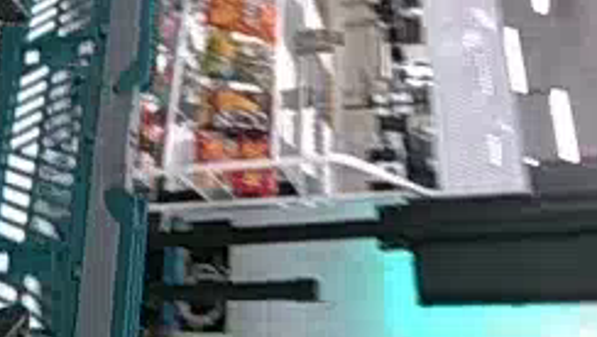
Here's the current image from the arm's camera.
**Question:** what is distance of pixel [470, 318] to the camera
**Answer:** The depth is 6.5 ft.

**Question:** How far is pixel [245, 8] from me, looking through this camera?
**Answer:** Depth: 5.3 ft.

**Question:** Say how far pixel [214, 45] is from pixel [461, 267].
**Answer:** The distance is about 3.0 ft.

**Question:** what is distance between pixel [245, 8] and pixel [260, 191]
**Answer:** Approximately 1.9 ft.

